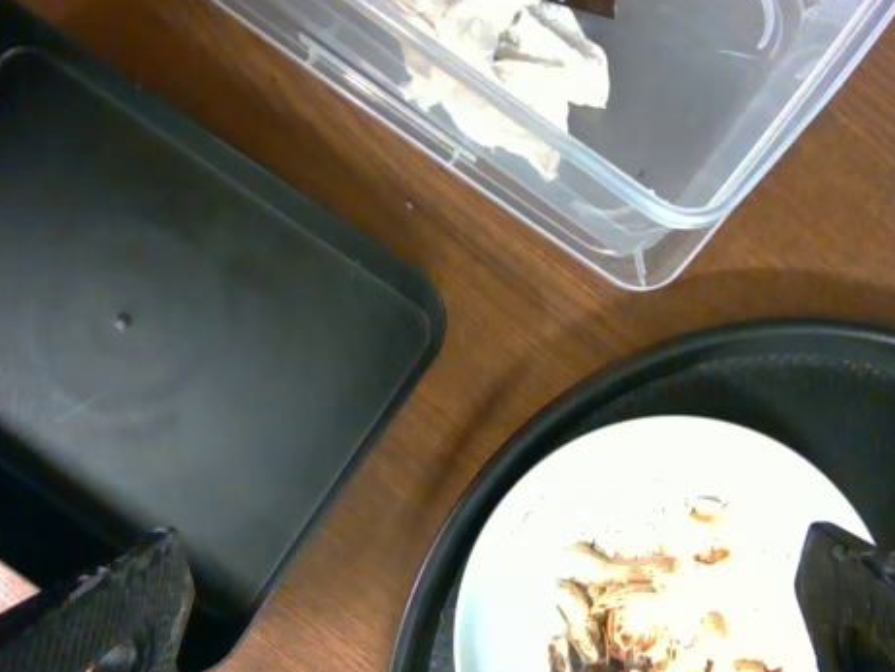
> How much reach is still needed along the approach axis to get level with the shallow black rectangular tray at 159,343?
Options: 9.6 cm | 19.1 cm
19.1 cm
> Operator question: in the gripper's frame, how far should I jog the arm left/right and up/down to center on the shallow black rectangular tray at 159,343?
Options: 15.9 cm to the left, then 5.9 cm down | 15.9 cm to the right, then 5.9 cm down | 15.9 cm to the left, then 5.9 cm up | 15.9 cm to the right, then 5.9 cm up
15.9 cm to the left, then 5.9 cm down
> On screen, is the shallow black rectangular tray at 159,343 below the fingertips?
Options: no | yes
no
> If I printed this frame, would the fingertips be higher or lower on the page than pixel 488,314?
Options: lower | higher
lower
